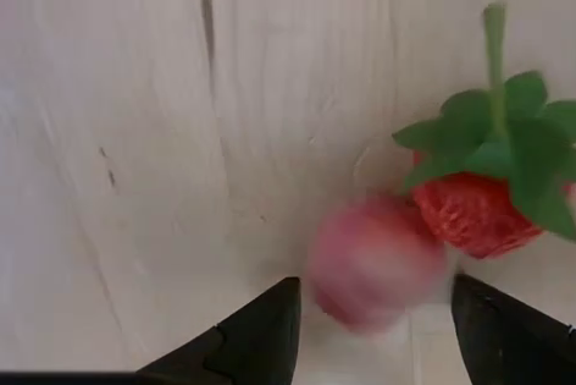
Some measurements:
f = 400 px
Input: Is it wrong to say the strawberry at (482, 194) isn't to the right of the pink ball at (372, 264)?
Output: yes
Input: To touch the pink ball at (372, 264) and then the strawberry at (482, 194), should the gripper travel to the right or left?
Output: right
